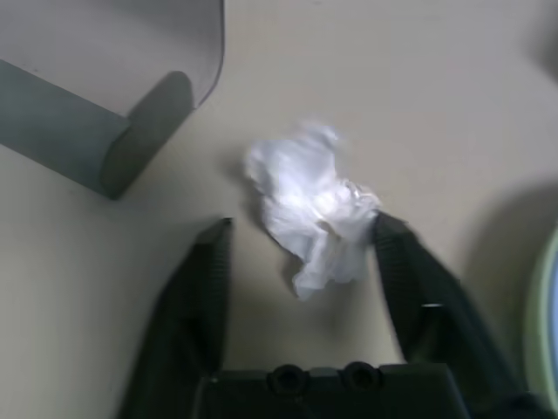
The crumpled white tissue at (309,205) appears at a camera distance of 4.6 in.
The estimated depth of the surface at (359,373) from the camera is 2.5 in.
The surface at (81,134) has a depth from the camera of 4.6 in.
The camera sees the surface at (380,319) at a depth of 4.7 in.
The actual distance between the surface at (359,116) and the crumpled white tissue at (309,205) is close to 2.8 in.
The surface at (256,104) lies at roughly 6.1 in from the camera.
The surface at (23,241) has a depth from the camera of 4.3 in.
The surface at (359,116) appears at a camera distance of 6.5 in.
